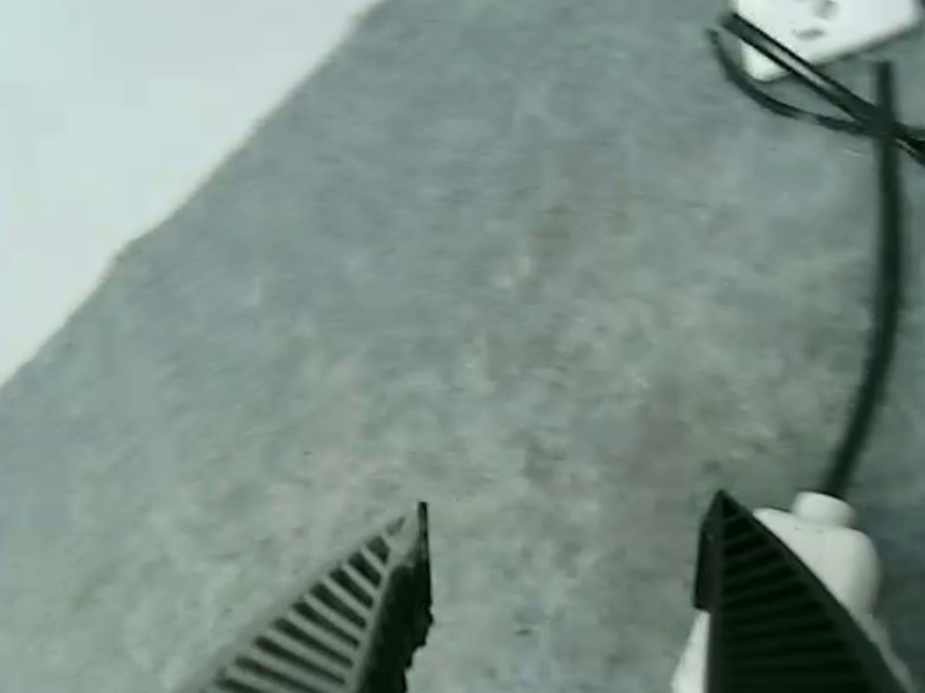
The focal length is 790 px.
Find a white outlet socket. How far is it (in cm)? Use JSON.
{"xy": [827, 13], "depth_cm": 24.5}
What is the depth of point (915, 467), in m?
0.195
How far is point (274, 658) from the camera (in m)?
0.090
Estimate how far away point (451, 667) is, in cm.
23.3
